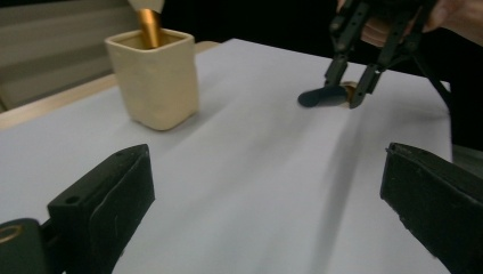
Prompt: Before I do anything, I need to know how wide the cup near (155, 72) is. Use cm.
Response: I'd estimate 9.4 cm.

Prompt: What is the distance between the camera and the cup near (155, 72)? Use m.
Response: About 0.273 m from the camera.

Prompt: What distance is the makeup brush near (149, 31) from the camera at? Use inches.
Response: The camera is 12.2 in from the makeup brush near (149, 31).

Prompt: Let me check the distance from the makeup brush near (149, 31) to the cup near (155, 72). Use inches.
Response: The distance is about 2.9 in.

